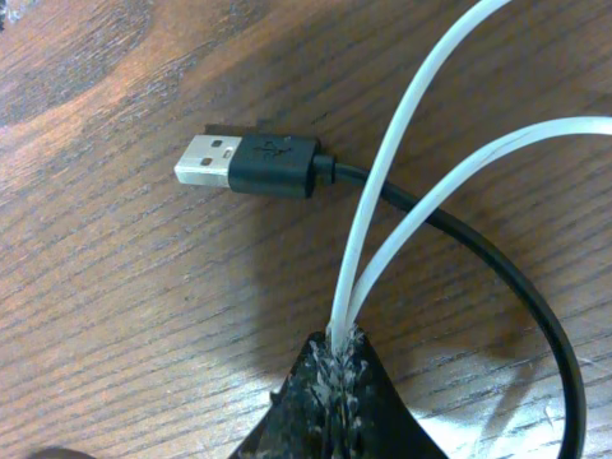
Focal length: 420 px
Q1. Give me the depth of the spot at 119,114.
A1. roughly 10.2 cm

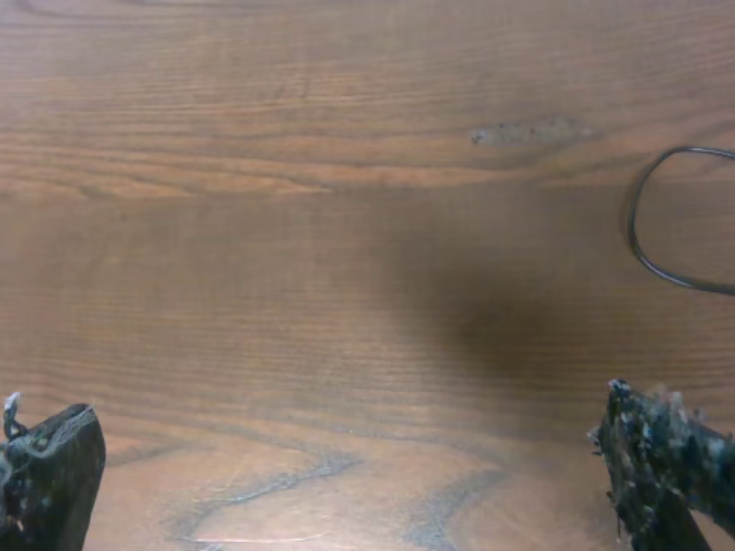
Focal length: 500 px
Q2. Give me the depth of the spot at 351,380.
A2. roughly 30.0 cm

